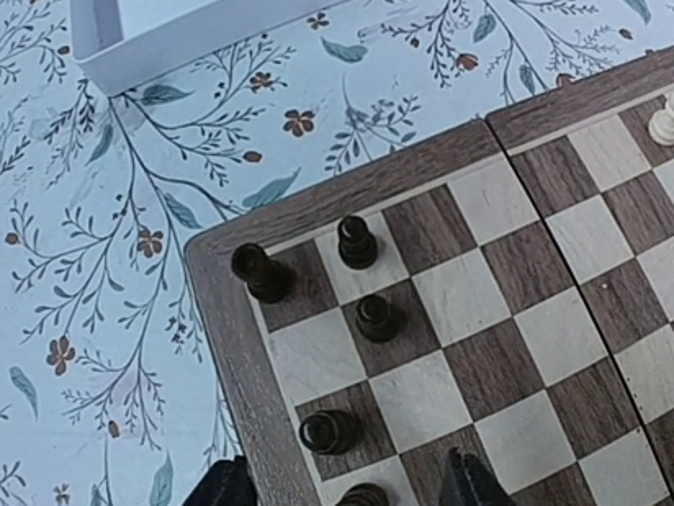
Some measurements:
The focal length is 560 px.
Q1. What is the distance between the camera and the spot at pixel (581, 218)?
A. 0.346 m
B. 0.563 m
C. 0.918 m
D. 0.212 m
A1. D

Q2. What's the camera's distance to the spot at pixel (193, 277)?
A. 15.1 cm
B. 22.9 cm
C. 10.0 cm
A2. B

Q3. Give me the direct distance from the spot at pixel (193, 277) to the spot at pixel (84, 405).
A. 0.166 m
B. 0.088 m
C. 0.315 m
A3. B

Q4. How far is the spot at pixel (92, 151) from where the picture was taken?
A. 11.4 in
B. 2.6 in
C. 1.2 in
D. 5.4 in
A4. A

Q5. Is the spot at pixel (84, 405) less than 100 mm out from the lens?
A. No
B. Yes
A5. A

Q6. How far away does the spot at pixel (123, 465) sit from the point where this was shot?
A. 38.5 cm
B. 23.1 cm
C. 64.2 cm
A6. B

